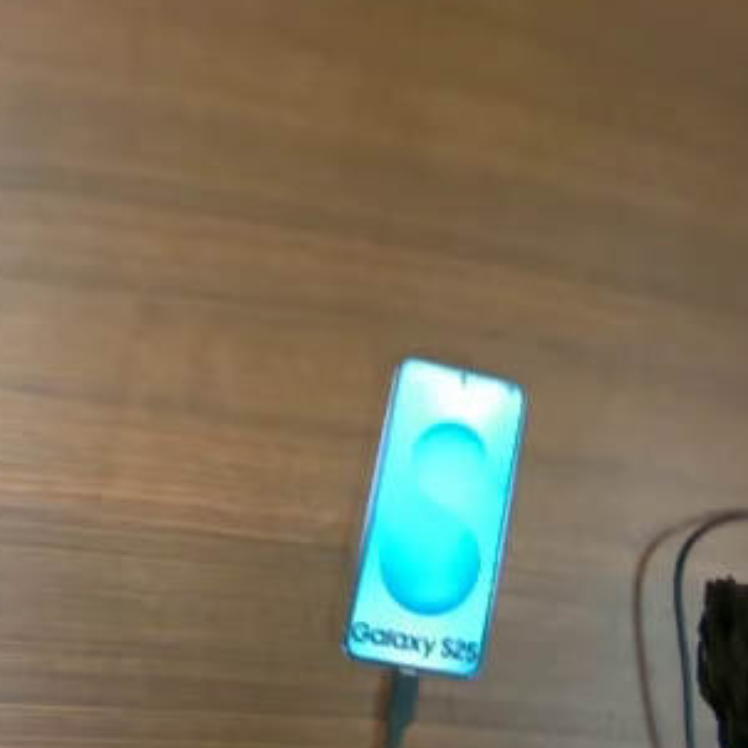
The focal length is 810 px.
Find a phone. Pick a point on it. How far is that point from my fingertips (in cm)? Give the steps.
Where the fingertips would meet: at (333, 620), depth ≈ 9.5 cm
Phone: at (456, 409), depth ≈ 40.7 cm
Forward = object depth - fingertip depth = 40.7 - 9.5 = 31.2 cm
Right of the fingertips ≈ 6.0 cm
Down from the fingertips ≈ 0.3 cm
Straight-line distance = √(forward² + right² + down²) = √(31.2² + 6.0² + 0.3²) = 31.8 cm
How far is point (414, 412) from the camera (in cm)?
40.3
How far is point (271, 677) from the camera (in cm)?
37.3
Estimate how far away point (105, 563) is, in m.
0.365
